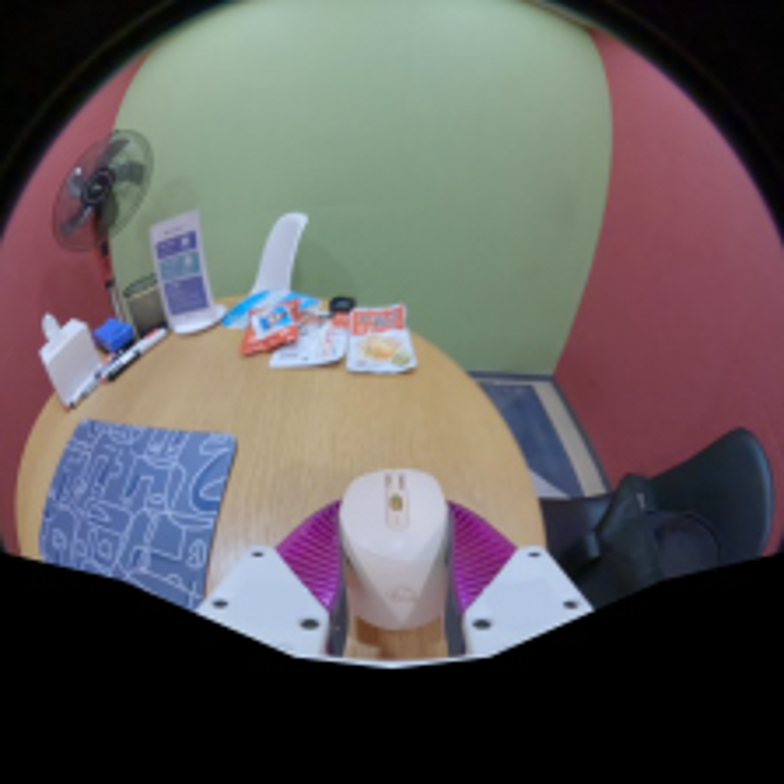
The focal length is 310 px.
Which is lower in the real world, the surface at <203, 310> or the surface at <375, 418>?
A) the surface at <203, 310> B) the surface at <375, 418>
B

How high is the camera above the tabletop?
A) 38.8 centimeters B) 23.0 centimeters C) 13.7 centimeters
B

